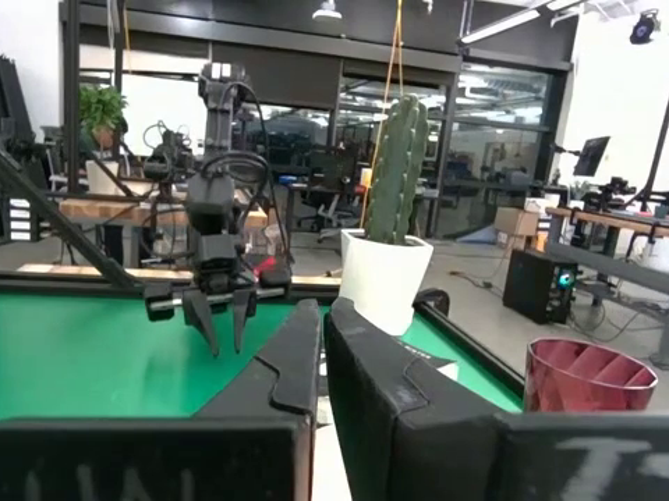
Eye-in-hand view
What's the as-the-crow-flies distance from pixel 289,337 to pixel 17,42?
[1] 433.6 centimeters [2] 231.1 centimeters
[1]
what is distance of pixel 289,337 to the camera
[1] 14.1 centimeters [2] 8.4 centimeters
[2]
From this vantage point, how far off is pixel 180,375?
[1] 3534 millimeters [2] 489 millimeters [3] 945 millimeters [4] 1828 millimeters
[2]
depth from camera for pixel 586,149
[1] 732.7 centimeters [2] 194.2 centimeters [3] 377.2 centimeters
[3]
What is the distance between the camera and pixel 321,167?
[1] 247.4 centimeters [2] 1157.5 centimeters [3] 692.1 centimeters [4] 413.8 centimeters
[4]
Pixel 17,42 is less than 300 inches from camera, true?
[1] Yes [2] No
[1]
